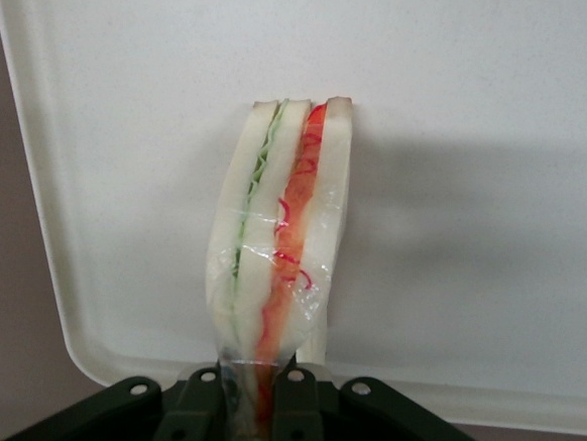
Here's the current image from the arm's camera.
Input: Give a pixel on the triangular pale-bread sandwich, and its distance along the optical axis in millimetres. (Use 'NOT_FOUND' if it's out of view.)
Output: (276, 246), 142 mm
Input: Of the spot at pixel (178, 418) and the spot at pixel (142, 133), which is a longer way from the camera?
Output: spot at pixel (142, 133)
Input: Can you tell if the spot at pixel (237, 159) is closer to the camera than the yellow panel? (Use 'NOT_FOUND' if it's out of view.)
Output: NOT_FOUND
